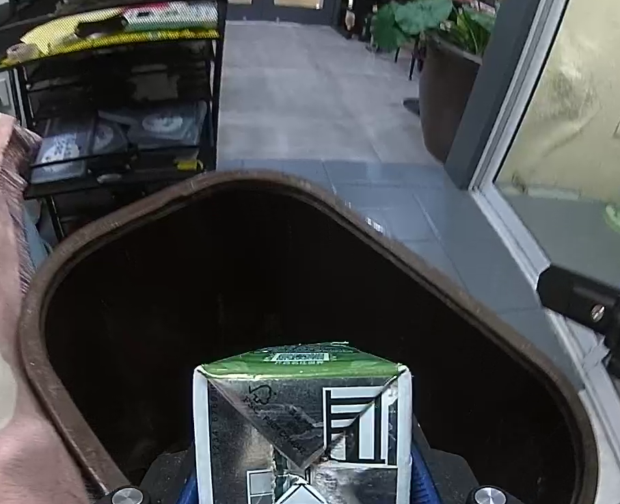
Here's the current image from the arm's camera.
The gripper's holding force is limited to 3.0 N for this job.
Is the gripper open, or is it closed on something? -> Closed on a carton
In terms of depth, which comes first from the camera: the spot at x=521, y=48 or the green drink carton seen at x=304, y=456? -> The green drink carton seen at x=304, y=456 is nearer the lens.
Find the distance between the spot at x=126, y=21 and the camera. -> 44.3 cm.
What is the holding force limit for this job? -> 3.0 N
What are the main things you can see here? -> A carton, a dark bin, a rack and a potted plant
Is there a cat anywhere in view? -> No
